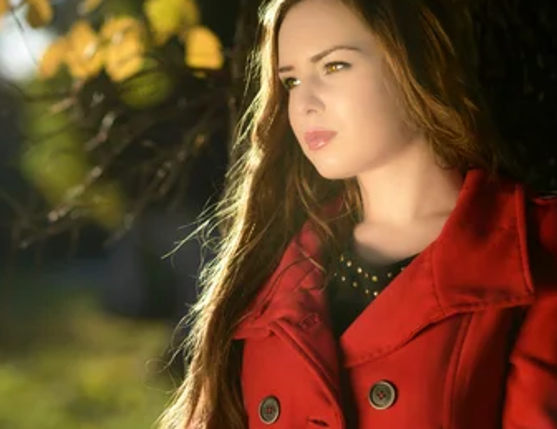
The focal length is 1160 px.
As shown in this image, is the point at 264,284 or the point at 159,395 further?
the point at 159,395

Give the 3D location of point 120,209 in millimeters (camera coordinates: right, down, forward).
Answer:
(-756, -24, 5543)

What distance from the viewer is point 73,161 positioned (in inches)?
290

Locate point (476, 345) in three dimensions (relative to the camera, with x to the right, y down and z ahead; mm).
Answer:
(324, 214, 1933)

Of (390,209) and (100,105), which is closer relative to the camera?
(390,209)

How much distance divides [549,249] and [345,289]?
1.22 ft

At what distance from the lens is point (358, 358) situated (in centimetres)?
202

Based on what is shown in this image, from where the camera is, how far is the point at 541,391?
1.90 metres

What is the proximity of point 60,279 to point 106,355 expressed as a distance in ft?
17.4

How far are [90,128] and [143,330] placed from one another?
27.5ft

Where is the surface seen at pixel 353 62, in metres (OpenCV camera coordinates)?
(0.13, -0.26, 2.01)

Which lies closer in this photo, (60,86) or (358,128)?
(358,128)

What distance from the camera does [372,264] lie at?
211cm

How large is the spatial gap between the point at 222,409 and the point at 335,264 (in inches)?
13.6

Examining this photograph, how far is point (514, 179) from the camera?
209cm

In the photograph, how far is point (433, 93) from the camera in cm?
202

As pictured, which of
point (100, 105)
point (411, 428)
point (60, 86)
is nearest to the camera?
point (411, 428)

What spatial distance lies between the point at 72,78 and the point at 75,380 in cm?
579

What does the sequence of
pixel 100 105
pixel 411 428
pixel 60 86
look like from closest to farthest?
pixel 411 428 < pixel 100 105 < pixel 60 86

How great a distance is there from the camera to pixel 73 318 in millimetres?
12913

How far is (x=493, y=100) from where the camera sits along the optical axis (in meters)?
2.43

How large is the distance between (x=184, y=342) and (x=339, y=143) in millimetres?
636

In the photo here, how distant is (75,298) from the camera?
14254 millimetres
